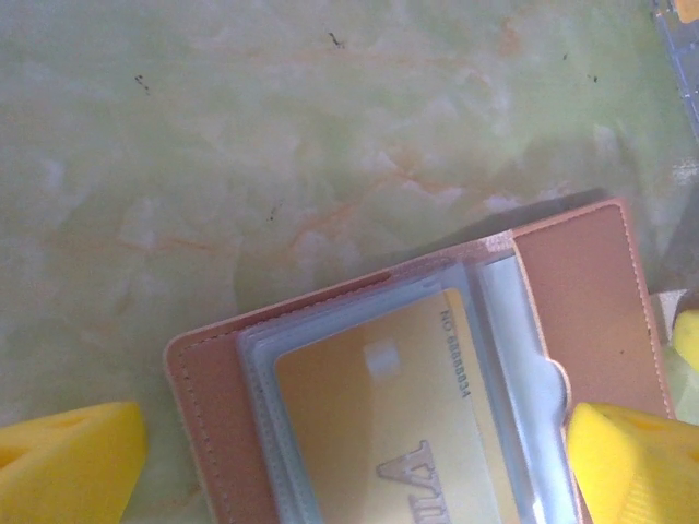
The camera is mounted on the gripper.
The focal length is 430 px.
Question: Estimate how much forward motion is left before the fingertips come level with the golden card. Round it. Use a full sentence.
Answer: The gripper's remaining advance to be level with the golden card is 1 centimeter.

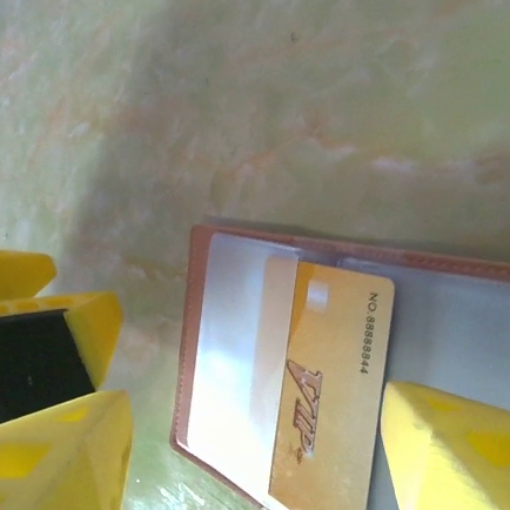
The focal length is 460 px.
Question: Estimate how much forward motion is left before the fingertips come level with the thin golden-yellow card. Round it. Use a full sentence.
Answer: The gripper's remaining advance to be level with the thin golden-yellow card is 6 centimeters.

